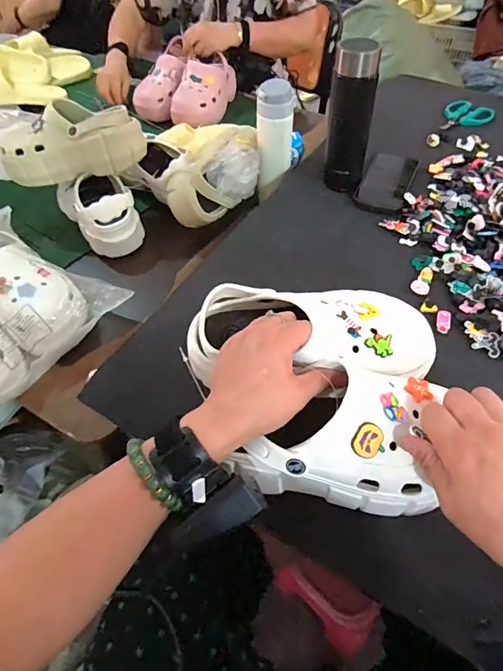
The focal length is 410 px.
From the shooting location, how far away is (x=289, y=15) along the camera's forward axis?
103.2 centimetres

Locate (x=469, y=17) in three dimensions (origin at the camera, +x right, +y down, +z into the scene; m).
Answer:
(1.084, -1.582, 1.906)

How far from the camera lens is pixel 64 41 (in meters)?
1.520

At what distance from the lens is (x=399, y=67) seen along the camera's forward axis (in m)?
1.880

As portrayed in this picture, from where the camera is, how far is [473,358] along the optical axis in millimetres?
463

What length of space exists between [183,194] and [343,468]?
1.739 ft

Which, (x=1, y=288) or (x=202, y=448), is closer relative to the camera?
(x=202, y=448)

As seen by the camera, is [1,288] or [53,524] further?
[1,288]

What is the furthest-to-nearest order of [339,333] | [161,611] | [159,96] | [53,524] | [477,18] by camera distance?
[477,18], [159,96], [161,611], [339,333], [53,524]

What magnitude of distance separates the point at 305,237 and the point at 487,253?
0.251 m

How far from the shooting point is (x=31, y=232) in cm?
79.3

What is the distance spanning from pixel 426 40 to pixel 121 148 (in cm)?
197.7

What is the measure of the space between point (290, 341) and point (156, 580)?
1.146ft

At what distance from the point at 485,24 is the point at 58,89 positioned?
6.686 ft

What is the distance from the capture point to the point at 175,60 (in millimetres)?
1006

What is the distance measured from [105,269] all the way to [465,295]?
1.948ft

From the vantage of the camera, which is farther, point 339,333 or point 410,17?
point 410,17

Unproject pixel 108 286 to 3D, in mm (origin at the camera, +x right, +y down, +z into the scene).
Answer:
(-221, -77, 639)

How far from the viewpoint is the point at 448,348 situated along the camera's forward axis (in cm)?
47.3

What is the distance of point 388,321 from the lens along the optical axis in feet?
1.299

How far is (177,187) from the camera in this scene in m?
0.704

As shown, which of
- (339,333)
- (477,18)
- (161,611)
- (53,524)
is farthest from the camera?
(477,18)

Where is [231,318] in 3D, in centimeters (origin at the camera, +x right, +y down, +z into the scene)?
(-2.1, -1.9, 42.9)
